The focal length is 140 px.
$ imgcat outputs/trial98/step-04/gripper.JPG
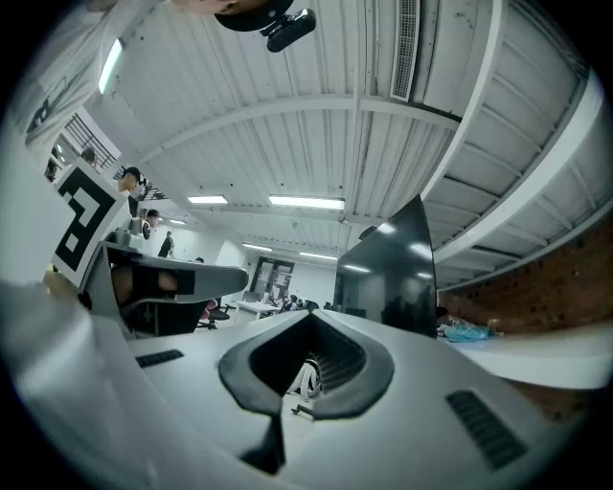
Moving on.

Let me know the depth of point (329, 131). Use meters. 1.37
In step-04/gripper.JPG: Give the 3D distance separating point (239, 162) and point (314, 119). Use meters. 1.38
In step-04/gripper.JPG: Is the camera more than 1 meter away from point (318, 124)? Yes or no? yes
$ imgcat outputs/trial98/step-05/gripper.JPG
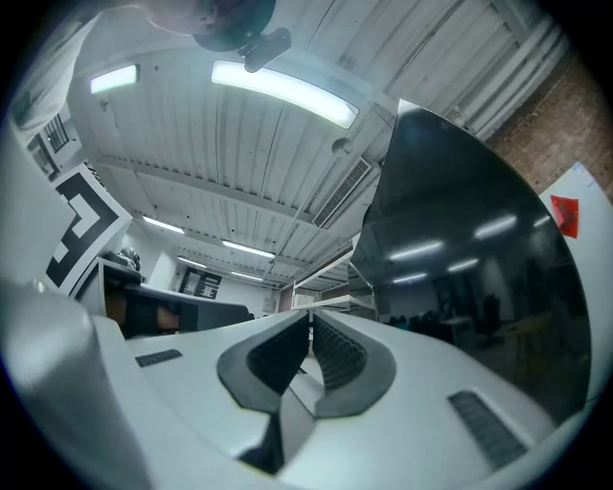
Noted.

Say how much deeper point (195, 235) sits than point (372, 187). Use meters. 1.80
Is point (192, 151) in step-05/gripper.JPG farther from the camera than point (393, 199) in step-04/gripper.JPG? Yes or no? no
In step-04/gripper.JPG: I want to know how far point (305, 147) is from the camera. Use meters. 1.62
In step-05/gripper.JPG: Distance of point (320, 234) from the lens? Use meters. 2.91
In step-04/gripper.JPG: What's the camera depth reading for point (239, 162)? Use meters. 2.00
